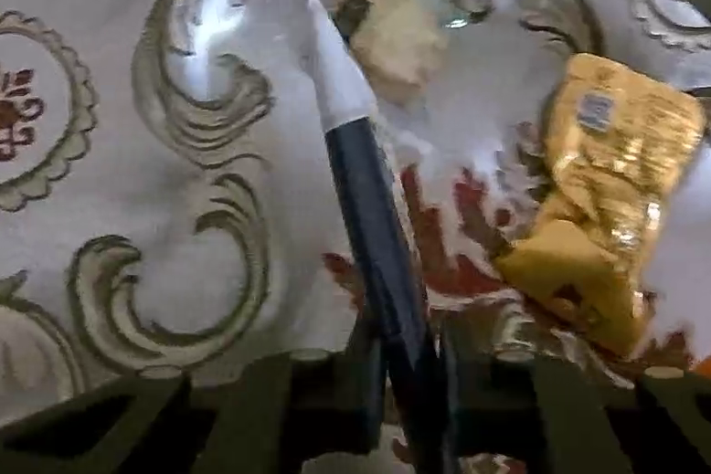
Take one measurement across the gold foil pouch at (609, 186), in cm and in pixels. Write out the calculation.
Physical size ≈ 9.7 cm
Edge pixels: (562, 318), (648, 77)
Size in pixels = sqrt((648 - 562)^2 + (318 - 77)^2) = 256 px
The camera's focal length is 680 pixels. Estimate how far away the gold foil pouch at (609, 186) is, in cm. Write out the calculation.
Depth = focal length * physical size / size in pixels = 680 * 9.7 / 256 = 25.8 cm
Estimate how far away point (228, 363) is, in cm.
16.3
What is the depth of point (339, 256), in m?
0.20
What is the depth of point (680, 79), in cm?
24.8
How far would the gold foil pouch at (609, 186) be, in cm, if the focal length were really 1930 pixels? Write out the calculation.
Depth = focal length * physical size / size in pixels = 1930 * 9.7 / 256 = 73.1 cm
